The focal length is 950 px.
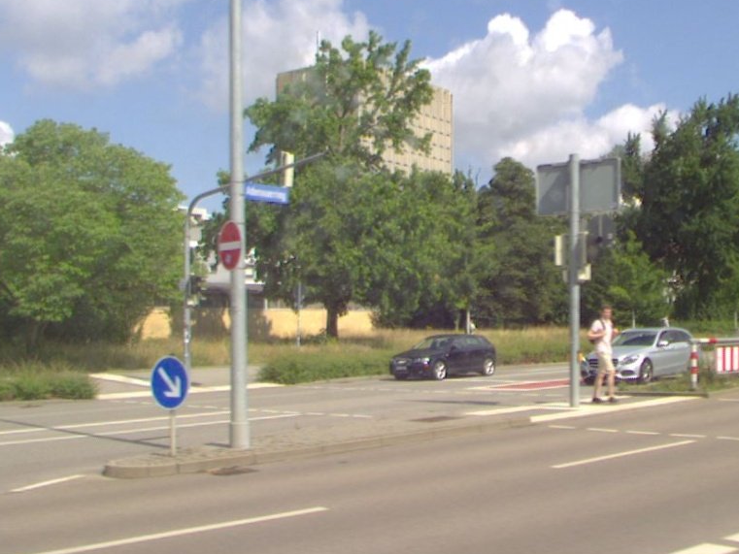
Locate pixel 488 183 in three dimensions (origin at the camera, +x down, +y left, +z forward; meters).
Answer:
(-5.68, -7.60, 60.42)

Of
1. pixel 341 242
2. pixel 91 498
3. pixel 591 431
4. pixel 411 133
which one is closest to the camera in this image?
pixel 91 498

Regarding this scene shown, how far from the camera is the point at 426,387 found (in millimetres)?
25831

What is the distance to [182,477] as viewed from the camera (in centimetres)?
1008

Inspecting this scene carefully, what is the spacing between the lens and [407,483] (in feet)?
30.7

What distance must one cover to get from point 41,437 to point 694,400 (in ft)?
39.6

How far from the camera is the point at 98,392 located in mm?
24929

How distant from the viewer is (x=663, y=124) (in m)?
77.2

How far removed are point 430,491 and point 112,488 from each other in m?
3.17

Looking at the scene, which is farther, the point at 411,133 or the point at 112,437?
the point at 411,133

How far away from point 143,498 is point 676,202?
239 feet

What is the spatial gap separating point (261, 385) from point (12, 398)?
23.8ft

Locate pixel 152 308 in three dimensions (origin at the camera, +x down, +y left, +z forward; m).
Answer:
(1.29, 9.09, 40.75)

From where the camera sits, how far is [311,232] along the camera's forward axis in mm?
41639

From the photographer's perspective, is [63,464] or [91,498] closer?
[91,498]

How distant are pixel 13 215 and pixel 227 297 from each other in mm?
24291

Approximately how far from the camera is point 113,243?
32.7 meters

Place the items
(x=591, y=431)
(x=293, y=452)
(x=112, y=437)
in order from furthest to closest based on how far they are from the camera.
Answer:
(x=112, y=437) > (x=591, y=431) > (x=293, y=452)

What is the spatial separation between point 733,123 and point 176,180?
56.6 meters

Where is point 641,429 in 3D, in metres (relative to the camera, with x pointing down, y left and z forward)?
(2.16, -4.02, 13.80)

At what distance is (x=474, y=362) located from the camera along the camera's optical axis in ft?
102

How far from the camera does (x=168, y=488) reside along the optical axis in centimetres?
943

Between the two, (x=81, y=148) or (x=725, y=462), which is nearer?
(x=725, y=462)
